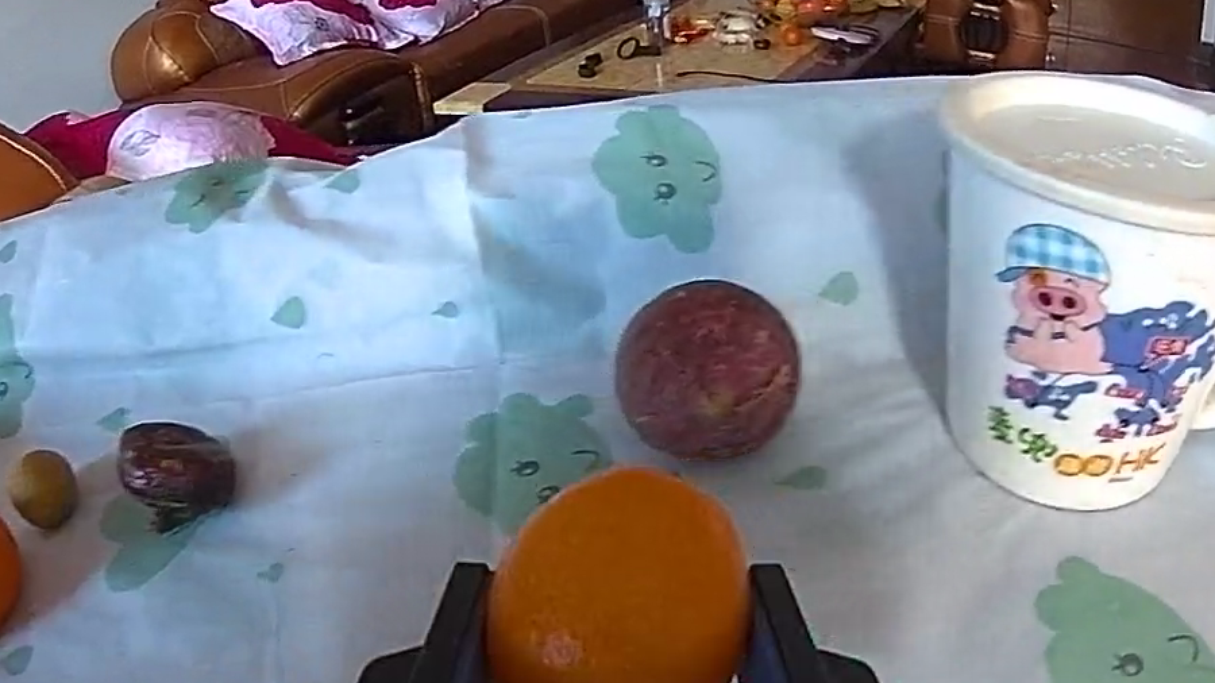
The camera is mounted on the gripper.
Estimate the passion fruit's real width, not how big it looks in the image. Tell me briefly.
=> The passion fruit: about 0.050 metres.
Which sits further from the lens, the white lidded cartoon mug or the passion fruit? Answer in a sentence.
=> I'd go with the passion fruit.
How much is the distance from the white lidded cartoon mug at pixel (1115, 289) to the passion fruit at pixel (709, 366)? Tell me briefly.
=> Just about 0.102 metres.
